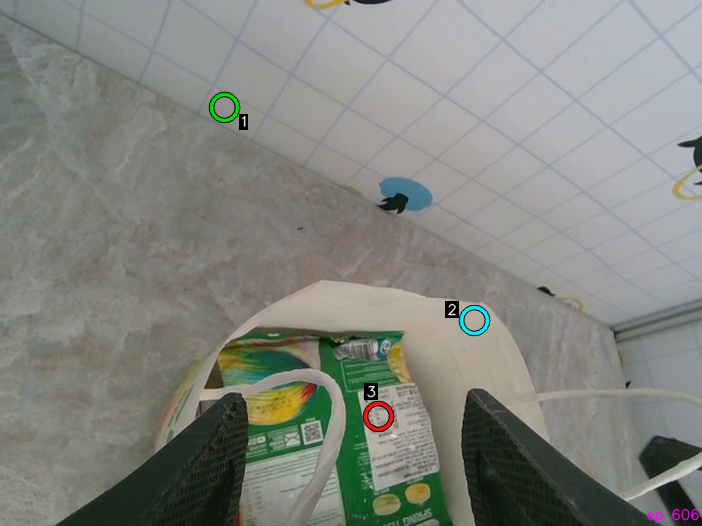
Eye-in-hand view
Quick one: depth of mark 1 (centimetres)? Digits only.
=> 54.7
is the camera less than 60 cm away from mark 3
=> Yes
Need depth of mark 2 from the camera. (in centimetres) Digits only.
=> 26.8
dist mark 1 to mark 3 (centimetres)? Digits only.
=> 44.2
